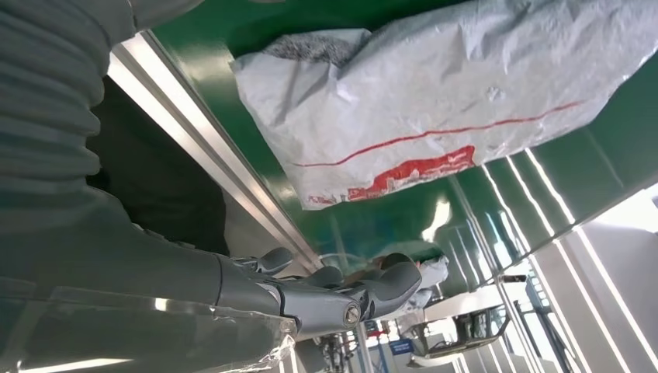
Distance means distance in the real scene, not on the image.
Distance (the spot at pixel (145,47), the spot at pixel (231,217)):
72.6 cm
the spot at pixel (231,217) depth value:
91.6 cm
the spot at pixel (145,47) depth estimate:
22.4 cm
